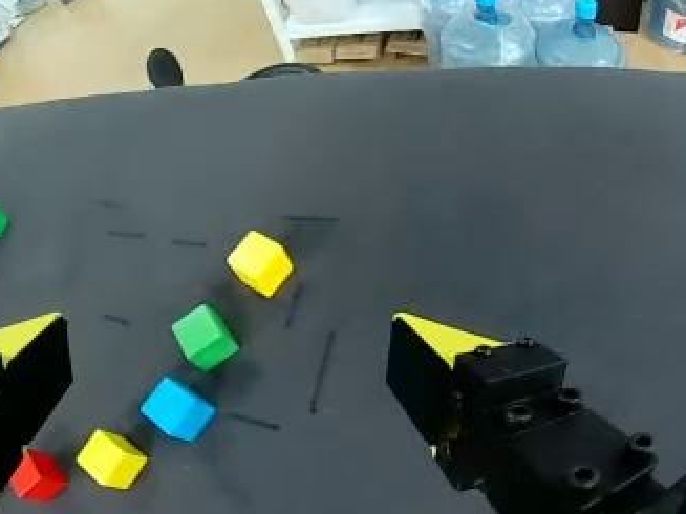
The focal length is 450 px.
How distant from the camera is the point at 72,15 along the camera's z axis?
9.404 ft

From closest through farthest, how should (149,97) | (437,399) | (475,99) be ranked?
(437,399), (475,99), (149,97)

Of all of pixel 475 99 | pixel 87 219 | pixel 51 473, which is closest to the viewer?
pixel 51 473

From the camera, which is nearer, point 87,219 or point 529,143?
point 529,143

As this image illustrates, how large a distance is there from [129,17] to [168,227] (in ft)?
9.603

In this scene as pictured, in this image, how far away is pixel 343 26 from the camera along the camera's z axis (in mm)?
1482

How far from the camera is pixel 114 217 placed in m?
0.397

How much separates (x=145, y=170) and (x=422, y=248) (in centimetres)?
29.4

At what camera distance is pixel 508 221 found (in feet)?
1.024

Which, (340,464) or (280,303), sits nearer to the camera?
(340,464)

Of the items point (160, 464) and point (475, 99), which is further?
point (475, 99)

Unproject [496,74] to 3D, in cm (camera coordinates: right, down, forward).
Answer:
(15.7, -16.6, 38.8)

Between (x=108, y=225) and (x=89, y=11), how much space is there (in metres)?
3.589

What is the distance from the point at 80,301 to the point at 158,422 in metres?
0.169

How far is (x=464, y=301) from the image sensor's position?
0.954 ft

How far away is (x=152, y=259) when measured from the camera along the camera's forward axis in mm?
360

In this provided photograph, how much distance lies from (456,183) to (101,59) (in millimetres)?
2681

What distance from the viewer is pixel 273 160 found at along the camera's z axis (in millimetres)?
392

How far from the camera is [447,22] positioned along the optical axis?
1102 millimetres

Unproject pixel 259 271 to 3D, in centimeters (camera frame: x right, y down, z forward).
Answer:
(-5.6, 1.0, 29.8)

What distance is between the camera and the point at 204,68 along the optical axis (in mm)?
1880

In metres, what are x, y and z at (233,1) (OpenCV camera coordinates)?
(-0.583, -1.457, 2.171)

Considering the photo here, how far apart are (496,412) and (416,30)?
67.70 inches
